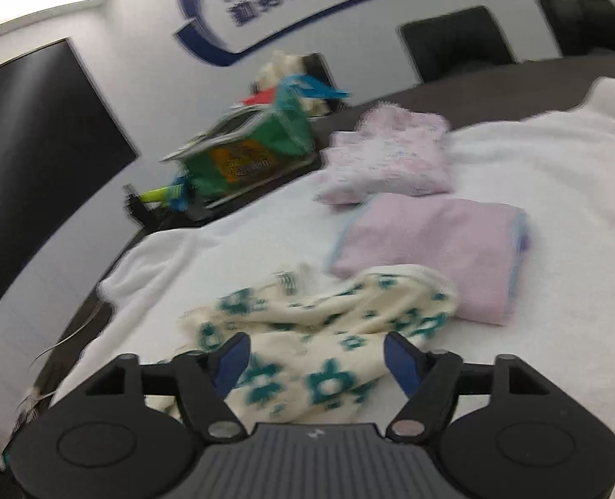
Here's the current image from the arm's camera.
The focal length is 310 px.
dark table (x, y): (486, 91)
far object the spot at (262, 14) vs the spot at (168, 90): spot at (168, 90)
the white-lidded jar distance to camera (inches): White-lidded jar not visible.
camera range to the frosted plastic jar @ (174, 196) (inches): No frosted plastic jar in this image.
